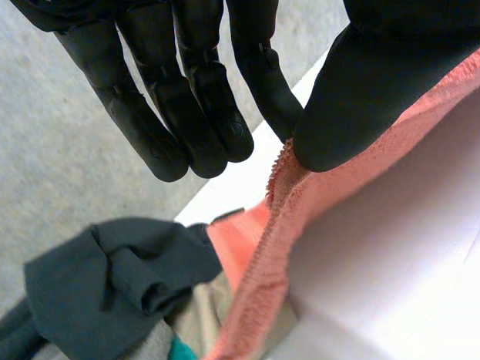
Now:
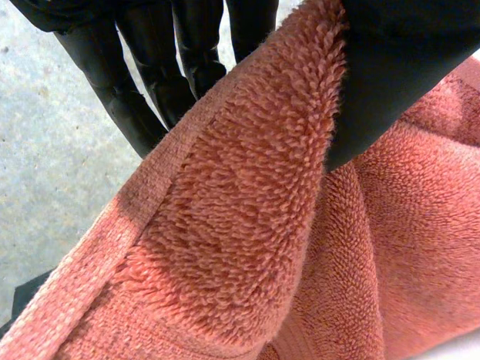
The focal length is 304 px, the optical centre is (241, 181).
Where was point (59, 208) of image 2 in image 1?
[53, 189]
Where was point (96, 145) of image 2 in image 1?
[88, 119]
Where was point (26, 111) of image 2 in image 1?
[8, 84]
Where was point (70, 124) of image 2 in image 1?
[57, 98]
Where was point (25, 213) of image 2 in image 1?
[16, 197]
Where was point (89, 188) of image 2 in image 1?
[84, 166]
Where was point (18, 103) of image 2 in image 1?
out of view
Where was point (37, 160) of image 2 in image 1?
[25, 139]
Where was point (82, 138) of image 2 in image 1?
[72, 112]
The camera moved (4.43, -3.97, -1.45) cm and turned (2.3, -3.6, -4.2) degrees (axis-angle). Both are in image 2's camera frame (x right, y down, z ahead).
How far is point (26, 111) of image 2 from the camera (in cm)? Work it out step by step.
Match in image 1: (8, 84)
Lens distortion: small
Corrected for the turn = (8, 84) rotated by (-2.3, 3.6, 4.2) degrees = (46, 86)
Shift in y = 86 - 111 = -25 px
Pixels from centre = 86 - 181 = -95 px
Depth = (focal length * move down - pixels from centre * move ahead) / shift = (304 * (-3.97) - (-95) * (-1.45)) / (-25) = (-1206.88 - 137.75) / (-25) = -1344.63 / (-25) = 53.8 cm
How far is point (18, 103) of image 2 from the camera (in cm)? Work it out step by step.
Match in image 1: out of view, so can't triangulate
Depth ≈ 53.1 cm
